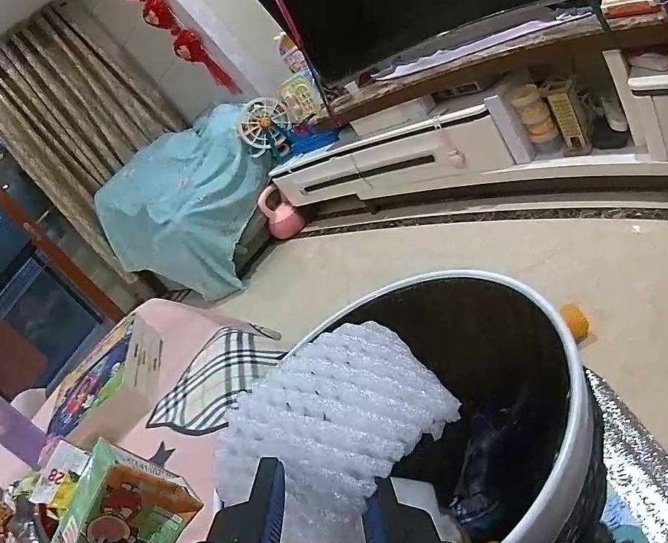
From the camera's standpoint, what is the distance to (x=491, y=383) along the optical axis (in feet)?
0.850

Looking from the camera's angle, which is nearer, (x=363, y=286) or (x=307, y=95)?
(x=363, y=286)

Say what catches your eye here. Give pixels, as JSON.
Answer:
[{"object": "carton", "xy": [110, 517]}]

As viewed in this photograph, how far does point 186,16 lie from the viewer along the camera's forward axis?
5.803 ft

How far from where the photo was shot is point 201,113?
8.189 ft

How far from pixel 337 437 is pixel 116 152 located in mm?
2794

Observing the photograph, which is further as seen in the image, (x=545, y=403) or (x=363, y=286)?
(x=363, y=286)

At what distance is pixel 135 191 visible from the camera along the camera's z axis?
2.092 m

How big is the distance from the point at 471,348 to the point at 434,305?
36 millimetres

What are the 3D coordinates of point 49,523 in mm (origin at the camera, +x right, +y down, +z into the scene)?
(-248, 204, 270)

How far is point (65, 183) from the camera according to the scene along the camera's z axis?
222.1 cm

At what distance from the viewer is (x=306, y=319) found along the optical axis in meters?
1.391

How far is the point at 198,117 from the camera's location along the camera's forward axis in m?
2.543

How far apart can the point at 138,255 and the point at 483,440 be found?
228.6cm

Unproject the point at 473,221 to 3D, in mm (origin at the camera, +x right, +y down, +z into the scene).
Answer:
(408, -159, 1244)

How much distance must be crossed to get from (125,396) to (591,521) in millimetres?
420

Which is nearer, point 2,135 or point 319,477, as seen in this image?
point 319,477

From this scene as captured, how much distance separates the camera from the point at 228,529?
79 millimetres
